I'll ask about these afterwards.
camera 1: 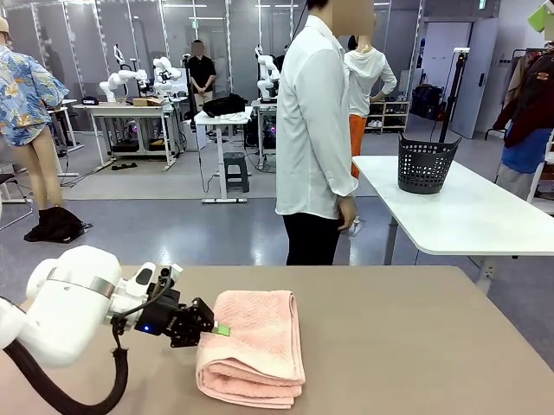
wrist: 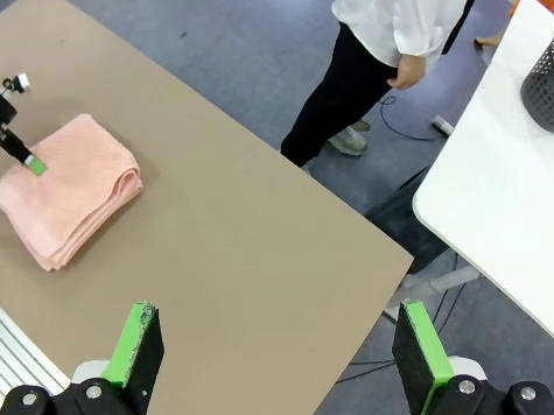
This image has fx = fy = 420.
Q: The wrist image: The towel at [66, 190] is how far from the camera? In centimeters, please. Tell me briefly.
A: About 69.7 cm from the camera.
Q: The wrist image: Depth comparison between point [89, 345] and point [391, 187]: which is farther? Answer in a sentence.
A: Point [391, 187] is further.
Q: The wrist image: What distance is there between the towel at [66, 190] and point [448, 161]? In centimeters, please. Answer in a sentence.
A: I get 83.0 cm.
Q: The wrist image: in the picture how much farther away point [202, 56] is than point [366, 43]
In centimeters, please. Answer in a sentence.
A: It's 100.7 cm deeper.
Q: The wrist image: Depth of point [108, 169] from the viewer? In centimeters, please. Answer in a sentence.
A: I'd say 72.5 cm.
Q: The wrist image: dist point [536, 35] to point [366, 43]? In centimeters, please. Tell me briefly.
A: About 78.6 cm, straight-line.
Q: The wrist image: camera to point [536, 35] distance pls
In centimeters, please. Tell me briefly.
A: Approximately 122.8 cm.
